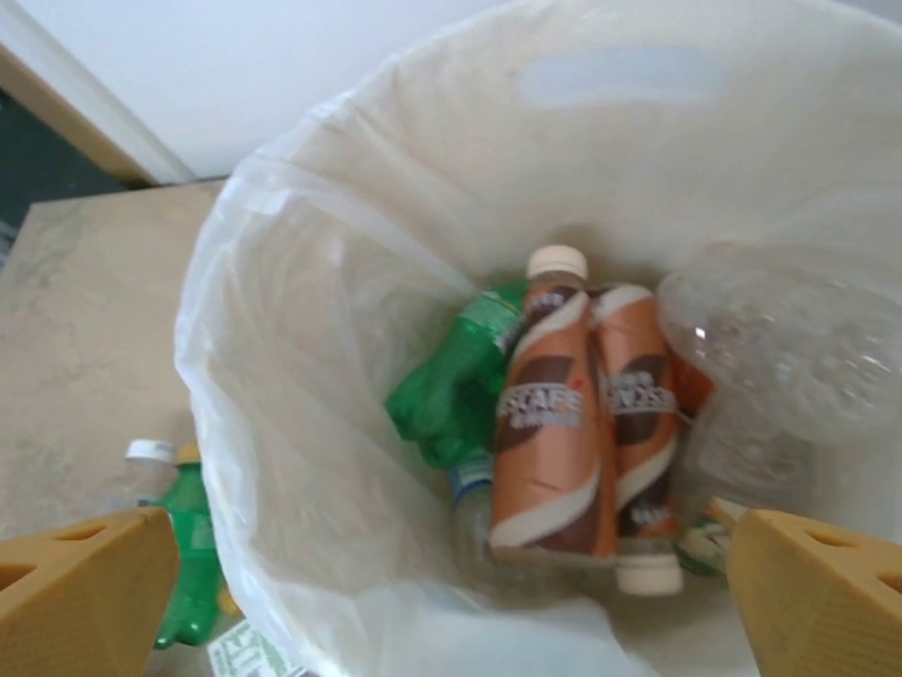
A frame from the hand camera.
With image x growing to the right, if the target is the white cap at pixel 555,257 and the gripper is at the green bottle at pixel 192,612, is the error (target x minus gripper x) positive or negative?
1) positive
2) negative
1
Approaching the white cap at pixel 555,257 to sweep it apart from the green bottle at pixel 192,612: come at it from the right or left, in camera terms?
1) right
2) left
2
